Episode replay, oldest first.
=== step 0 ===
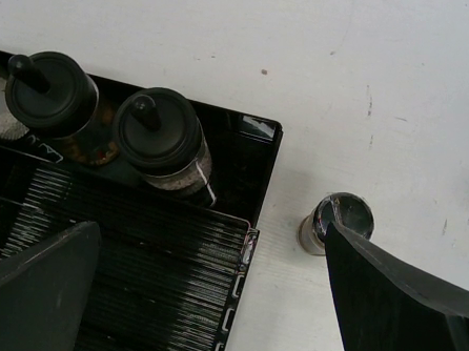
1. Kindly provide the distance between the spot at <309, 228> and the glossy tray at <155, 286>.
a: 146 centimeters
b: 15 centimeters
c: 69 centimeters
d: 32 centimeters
b
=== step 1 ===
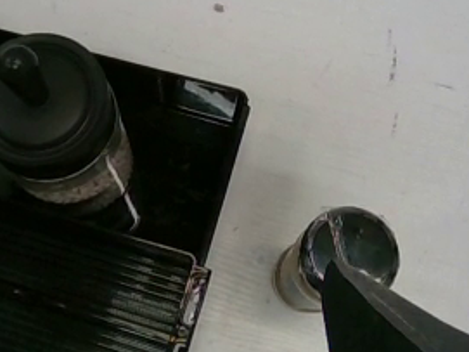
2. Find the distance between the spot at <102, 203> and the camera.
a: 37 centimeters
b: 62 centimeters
a
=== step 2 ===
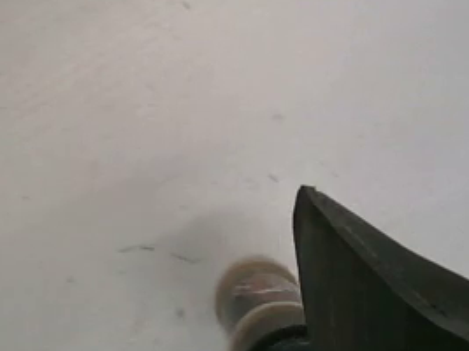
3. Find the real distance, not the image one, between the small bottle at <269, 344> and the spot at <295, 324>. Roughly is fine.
1 centimeter
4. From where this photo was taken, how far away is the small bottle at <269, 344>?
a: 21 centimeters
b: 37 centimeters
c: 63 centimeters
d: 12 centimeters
a
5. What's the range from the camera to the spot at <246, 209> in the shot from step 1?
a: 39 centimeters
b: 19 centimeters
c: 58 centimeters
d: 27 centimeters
a
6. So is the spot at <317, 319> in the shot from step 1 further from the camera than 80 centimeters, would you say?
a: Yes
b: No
b
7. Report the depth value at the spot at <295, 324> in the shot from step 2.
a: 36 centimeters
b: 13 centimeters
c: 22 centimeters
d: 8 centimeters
c
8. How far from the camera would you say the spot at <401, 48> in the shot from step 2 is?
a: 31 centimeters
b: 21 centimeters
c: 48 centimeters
a
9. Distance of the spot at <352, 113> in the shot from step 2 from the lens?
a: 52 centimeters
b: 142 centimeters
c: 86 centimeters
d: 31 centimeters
d
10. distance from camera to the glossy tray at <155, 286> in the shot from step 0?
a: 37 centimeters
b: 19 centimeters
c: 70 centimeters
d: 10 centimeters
a
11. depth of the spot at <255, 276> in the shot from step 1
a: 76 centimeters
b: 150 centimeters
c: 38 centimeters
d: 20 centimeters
c
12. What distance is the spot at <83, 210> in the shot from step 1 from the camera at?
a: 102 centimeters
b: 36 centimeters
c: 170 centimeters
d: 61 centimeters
b
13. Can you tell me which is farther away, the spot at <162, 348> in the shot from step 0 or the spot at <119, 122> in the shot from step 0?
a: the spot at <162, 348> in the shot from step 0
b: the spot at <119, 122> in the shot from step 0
a
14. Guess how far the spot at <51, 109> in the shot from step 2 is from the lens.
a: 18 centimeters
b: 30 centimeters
b
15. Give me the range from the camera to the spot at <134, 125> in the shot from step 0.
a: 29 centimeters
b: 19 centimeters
a
